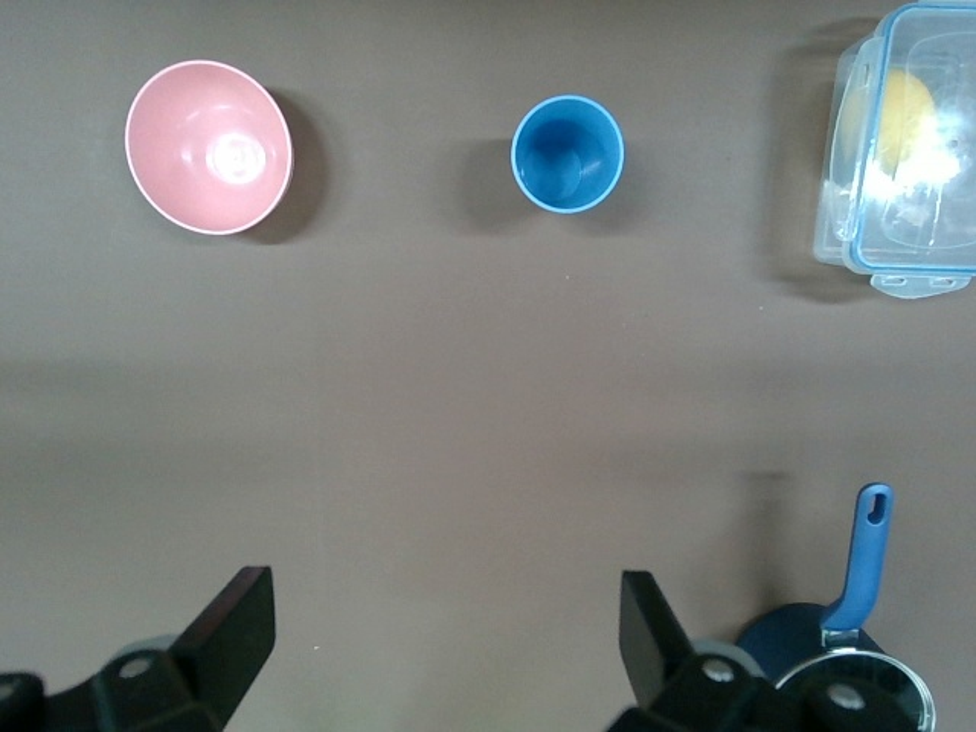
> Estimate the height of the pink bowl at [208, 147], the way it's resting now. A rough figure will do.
It stands 5cm high.
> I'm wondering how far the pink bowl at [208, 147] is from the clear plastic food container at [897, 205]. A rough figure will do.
Around 59cm.
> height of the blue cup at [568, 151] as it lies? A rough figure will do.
It stands 9cm high.
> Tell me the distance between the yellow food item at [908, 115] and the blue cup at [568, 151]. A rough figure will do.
Roughly 28cm.
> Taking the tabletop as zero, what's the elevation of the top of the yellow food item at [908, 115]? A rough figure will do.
Its top is 5cm up.
